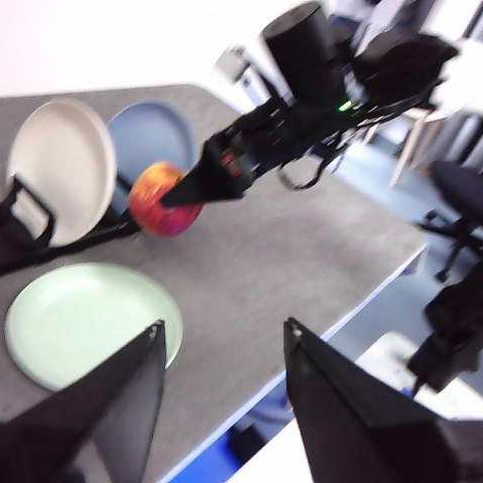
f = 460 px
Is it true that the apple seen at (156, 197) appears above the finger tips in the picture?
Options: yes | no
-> yes
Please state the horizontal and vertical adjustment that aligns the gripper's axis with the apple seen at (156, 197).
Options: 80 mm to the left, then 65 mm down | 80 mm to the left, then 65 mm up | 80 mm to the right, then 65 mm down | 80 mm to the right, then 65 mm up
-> 80 mm to the left, then 65 mm down
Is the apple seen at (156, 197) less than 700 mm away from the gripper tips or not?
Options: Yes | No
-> Yes
